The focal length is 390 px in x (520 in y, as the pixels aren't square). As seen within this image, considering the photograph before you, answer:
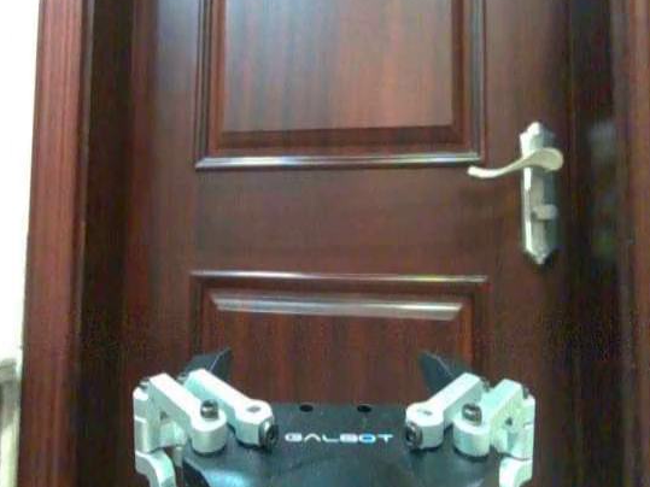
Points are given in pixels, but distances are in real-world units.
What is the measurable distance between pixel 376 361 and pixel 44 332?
1.566 feet

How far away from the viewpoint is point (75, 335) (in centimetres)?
54.5

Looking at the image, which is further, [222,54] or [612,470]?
[222,54]

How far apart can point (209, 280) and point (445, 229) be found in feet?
1.217

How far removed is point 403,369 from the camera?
0.592m

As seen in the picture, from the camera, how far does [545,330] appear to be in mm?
568

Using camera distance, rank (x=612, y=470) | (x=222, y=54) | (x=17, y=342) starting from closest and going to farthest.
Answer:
(x=612, y=470) < (x=17, y=342) < (x=222, y=54)

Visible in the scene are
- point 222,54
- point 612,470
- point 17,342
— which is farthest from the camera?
point 222,54

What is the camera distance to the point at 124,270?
63.5 centimetres

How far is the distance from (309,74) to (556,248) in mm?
411

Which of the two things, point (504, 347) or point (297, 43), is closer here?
point (504, 347)

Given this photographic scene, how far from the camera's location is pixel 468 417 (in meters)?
0.136

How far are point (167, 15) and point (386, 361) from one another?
55.9cm

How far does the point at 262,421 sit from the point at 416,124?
52.5 centimetres

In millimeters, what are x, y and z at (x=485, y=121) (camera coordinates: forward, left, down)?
(589, -236, -136)

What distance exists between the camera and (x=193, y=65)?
643 mm

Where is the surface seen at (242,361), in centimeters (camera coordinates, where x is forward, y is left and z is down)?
(61.9, 13.0, 13.9)

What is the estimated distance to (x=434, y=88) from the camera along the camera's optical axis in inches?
23.60

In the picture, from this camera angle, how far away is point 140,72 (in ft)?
2.136

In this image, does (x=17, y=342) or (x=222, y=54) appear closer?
(x=17, y=342)

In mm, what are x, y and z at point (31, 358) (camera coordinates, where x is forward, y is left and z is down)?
(536, 413, 122)

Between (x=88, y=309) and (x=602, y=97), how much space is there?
28.71 inches

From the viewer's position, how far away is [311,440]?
13.2 centimetres
